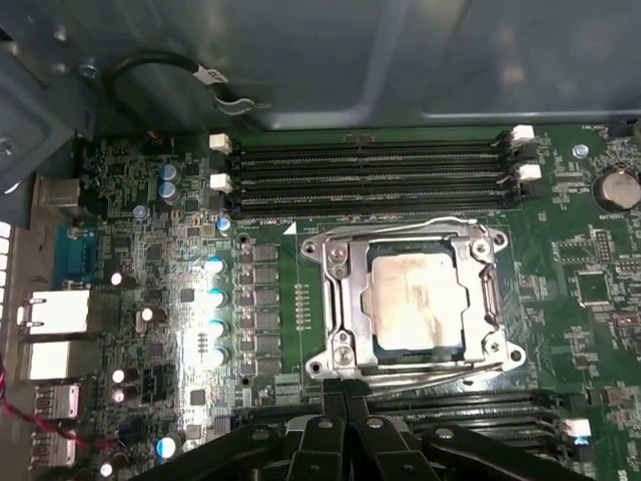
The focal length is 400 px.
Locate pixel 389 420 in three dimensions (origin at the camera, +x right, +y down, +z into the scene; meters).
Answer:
(0.021, 0.051, 0.116)

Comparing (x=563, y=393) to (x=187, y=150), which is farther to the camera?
(x=187, y=150)

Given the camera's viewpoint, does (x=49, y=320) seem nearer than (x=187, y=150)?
Yes

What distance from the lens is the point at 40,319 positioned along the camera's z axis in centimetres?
15.4

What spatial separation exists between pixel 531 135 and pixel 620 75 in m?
0.04

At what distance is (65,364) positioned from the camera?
153mm

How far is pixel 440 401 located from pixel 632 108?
0.18 m

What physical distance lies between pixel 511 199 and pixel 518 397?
0.303 feet

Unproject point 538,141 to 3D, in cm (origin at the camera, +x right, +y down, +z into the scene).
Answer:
(11.8, -5.5, 21.1)

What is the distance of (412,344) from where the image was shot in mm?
178

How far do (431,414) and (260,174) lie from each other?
0.14m

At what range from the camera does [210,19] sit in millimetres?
138

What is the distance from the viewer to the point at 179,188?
7.78 inches

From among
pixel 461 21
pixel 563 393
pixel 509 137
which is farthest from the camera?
pixel 509 137

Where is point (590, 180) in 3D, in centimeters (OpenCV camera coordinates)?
(14.3, -3.4, 20.7)

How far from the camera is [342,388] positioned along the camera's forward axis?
0.14m

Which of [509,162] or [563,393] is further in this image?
[509,162]

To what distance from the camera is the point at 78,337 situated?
159 mm

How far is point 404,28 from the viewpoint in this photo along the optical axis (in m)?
0.14

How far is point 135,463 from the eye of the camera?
17.1 cm

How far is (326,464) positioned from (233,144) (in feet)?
0.48

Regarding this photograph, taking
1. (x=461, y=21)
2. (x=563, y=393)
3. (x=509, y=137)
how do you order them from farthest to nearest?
(x=509, y=137) → (x=563, y=393) → (x=461, y=21)

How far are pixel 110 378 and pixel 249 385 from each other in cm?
6.2
